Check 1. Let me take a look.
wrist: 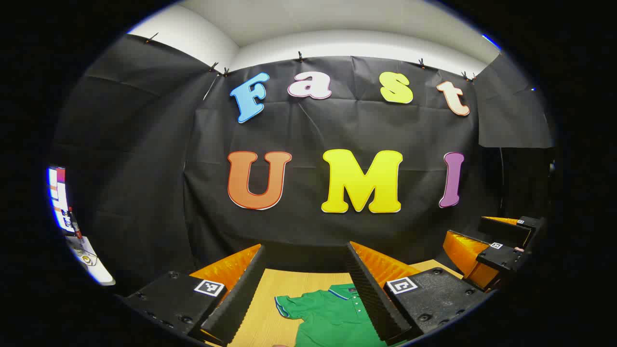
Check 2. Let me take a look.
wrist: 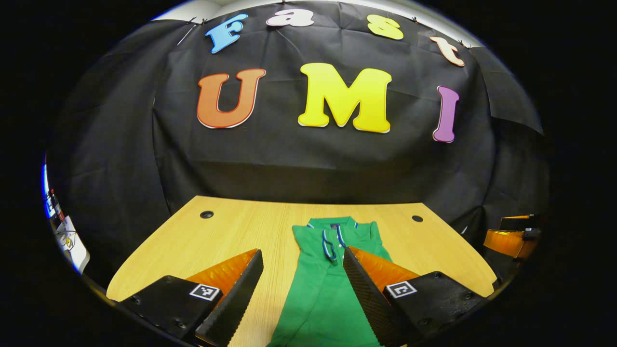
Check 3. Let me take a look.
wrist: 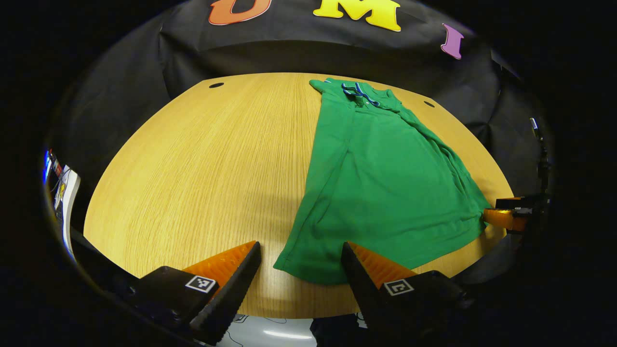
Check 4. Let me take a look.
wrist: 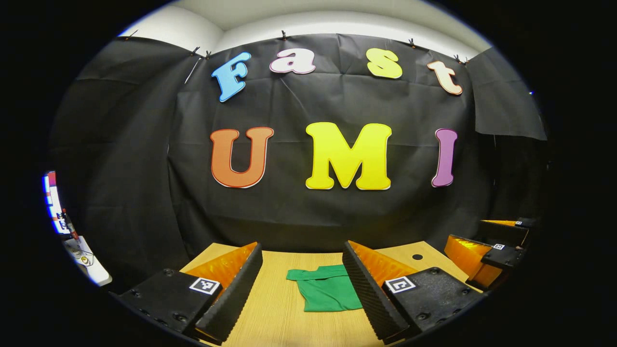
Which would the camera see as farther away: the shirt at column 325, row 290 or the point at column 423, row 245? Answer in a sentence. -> Given the shirt at column 325, row 290 and the point at column 423, row 245, the farther one from the lens is the point at column 423, row 245.
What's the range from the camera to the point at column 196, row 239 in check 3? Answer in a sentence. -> Relative to the camera, the point at column 196, row 239 in check 3 sits at a depth of 4.3 inches.
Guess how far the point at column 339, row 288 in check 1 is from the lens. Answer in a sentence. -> By my estimate, the point at column 339, row 288 in check 1 is 16.5 inches from the camera.
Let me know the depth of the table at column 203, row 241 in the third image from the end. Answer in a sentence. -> From where the picture was taken, the table at column 203, row 241 in the third image from the end is about 12.6 inches away.
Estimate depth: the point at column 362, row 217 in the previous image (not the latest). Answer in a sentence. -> The estimated depth of the point at column 362, row 217 in the previous image (not the latest) from the camera is 5.6 inches.
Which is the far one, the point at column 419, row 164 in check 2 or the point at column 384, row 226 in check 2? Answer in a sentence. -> Comparing how far the point at column 419, row 164 in check 2 and the point at column 384, row 226 in check 2 are from the camera, the farther is the point at column 419, row 164 in check 2.
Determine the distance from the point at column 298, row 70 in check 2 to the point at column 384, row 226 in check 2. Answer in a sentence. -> The point at column 384, row 226 in check 2 lies at a distance from the point at column 298, row 70 in check 2 of about 26.3 inches.
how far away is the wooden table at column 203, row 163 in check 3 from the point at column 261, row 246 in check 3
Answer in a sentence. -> The direct distance between the point at column 261, row 246 in check 3 and the wooden table at column 203, row 163 in check 3 works out to 5.5 inches.
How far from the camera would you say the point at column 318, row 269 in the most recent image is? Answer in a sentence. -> From where the picture was taken, the point at column 318, row 269 in the most recent image is about 18.7 inches away.
